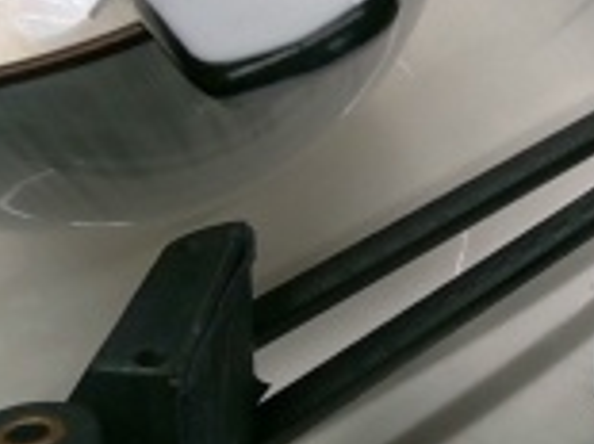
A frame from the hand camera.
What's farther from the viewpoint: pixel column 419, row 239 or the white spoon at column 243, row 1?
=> Pixel column 419, row 239
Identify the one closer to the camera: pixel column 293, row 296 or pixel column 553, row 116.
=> Pixel column 293, row 296
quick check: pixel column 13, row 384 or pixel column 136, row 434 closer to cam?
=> Pixel column 136, row 434
